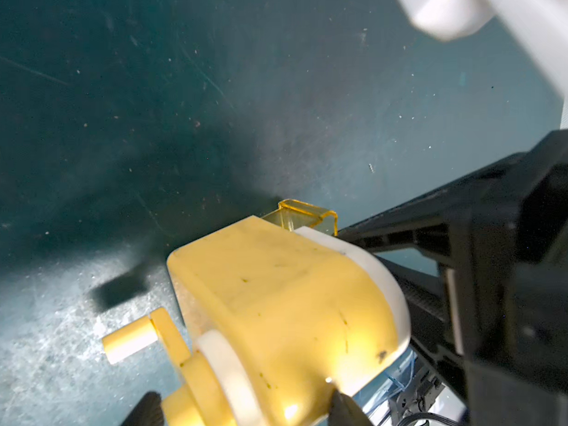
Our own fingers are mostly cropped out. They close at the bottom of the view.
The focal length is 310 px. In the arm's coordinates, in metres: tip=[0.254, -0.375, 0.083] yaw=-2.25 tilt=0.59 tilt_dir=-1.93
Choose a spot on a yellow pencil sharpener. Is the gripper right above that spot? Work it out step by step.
Yellow pencil sharpener: pixel (287, 303)
Spot straight below the gripper: (248, 413)
Offset right in the image ≈ 0.013 m
Offset up in the image ≈ 0.033 m
Image right, in the arm's axes = (cos(yaw), sin(yaw)) = (cos(-2.25), sin(-2.25)) = (-0.628, -0.778)
Image up, in the arm's axes = (-sin(yaw), cos(yaw)) = (0.778, -0.628)
Move = offset right × image right + offset up × image up = 0.013 × (-0.628, -0.778) + 0.033 × (0.778, -0.628) = (0.018, -0.031) m
New position = tip + move = (0.254, -0.375) + (0.018, -0.031) = (0.272, -0.406) m
Length of the move = √(0.018² + (-0.031)²) = 0.036 m
Lined up (within 0.02 m)? 0.036 ≥ 0.02, so no
